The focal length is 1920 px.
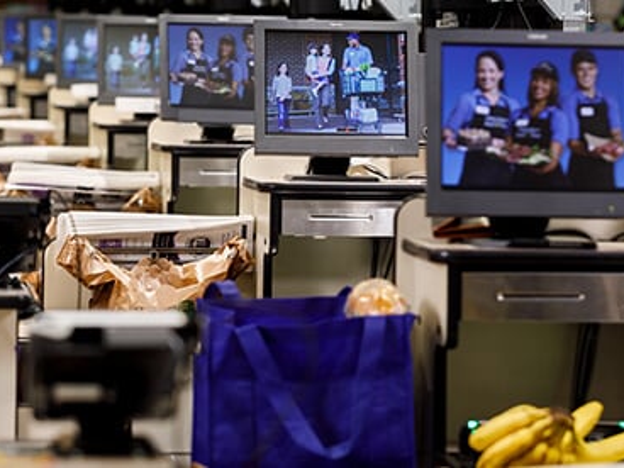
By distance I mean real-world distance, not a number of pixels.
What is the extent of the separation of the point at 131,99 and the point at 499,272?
5.47m

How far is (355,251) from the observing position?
6820mm

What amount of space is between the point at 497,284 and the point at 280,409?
1.90 feet

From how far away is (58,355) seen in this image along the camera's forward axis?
2.94 metres

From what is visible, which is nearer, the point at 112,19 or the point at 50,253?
the point at 50,253

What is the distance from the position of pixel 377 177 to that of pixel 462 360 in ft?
4.49

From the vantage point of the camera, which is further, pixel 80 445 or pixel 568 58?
pixel 568 58

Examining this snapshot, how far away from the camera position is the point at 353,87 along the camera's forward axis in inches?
243

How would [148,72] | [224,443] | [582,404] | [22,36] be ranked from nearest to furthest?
[224,443], [582,404], [148,72], [22,36]

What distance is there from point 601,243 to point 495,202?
1.10 ft

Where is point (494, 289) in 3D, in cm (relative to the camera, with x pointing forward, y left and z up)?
(442, -42, -13)

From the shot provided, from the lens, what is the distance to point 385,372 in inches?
172

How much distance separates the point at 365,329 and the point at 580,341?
3.16 ft

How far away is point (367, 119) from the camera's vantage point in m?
6.18

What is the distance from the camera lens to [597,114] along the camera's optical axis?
15.1ft

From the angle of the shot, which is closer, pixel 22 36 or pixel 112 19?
pixel 112 19

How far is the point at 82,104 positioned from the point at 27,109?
8.76ft

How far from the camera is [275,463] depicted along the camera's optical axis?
4328 mm

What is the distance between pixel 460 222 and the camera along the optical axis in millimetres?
4842

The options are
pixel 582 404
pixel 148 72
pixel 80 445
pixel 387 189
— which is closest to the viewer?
pixel 80 445

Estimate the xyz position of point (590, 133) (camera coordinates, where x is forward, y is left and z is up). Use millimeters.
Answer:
(4608, -666, 241)

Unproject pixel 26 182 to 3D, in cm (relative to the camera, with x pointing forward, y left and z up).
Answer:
(746, 112, 20)

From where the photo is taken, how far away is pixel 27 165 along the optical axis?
7.66 m
